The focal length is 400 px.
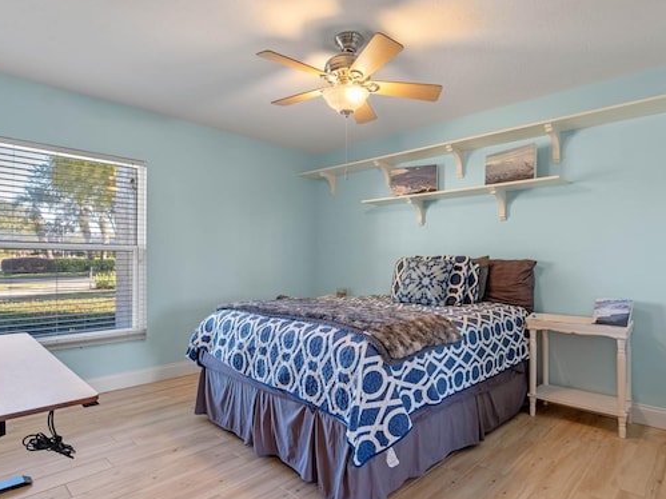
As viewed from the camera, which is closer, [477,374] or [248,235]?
[477,374]

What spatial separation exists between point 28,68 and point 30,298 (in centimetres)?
161

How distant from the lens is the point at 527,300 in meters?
2.99

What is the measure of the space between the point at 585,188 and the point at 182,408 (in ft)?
11.1

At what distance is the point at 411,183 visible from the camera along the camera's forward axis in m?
3.83

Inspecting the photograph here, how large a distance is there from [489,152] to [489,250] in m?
0.83

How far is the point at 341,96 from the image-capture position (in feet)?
7.49

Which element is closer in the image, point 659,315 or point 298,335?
point 298,335

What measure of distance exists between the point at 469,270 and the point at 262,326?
167cm

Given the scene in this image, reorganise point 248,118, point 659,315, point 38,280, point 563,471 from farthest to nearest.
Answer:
point 248,118 → point 38,280 → point 659,315 → point 563,471

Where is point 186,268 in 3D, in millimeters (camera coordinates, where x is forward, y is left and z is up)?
(3832, 1376, -186)

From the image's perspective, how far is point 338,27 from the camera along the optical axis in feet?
7.29

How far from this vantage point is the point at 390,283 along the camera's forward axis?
13.5 ft

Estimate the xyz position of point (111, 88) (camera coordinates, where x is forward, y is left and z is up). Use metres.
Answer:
(3.14, 1.67, 1.21)

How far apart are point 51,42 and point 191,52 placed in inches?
31.3

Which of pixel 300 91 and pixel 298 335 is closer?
pixel 298 335

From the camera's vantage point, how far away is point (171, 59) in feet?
8.67

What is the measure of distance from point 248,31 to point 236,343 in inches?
70.8

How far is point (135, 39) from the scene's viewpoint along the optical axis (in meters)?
2.41

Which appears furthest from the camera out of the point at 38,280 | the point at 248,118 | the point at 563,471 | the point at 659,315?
the point at 248,118

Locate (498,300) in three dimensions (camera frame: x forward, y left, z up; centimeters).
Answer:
(307, -128, -40)

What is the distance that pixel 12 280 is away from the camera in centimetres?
299

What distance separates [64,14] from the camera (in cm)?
219
